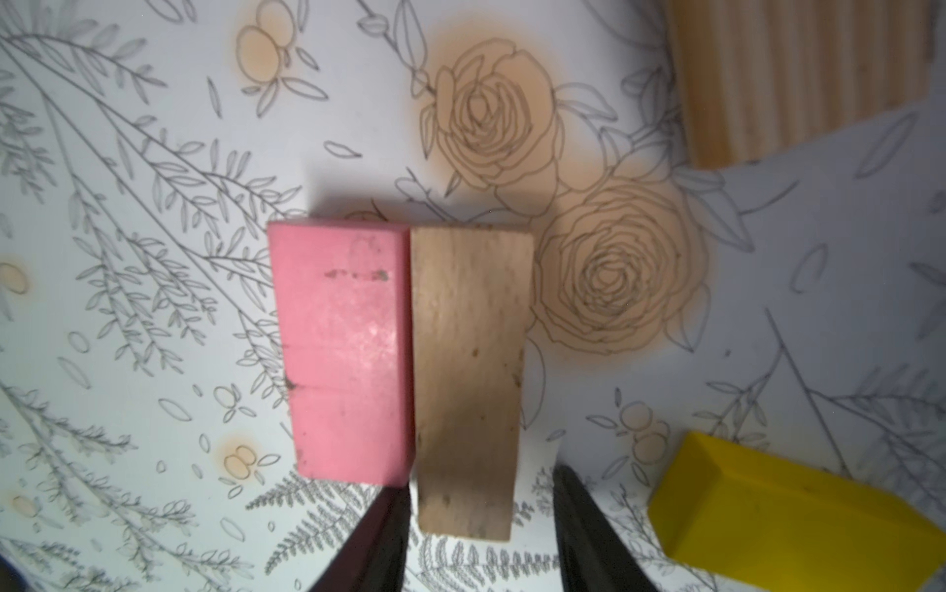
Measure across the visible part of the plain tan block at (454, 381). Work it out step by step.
True size ≈ 2.4 cm
Edges: (414, 379), (521, 385)
Apparent size = √((521 − 414)² + (385 − 379)²) = 107 px
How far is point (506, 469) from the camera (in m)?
0.08
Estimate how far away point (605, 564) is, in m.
0.06
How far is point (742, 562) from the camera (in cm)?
8.3
